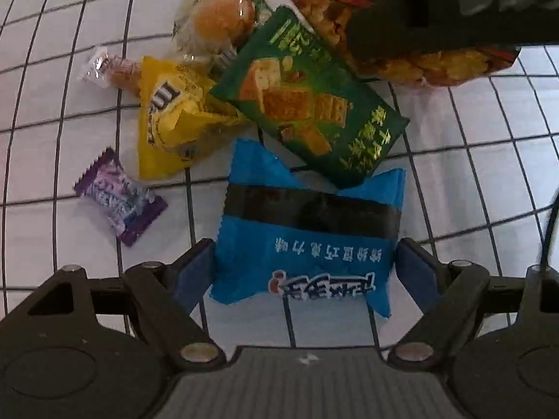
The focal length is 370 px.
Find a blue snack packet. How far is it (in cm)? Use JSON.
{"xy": [290, 240], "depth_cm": 12.6}
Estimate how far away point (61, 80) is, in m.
0.176
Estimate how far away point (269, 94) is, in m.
0.145
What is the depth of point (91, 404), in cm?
4.1
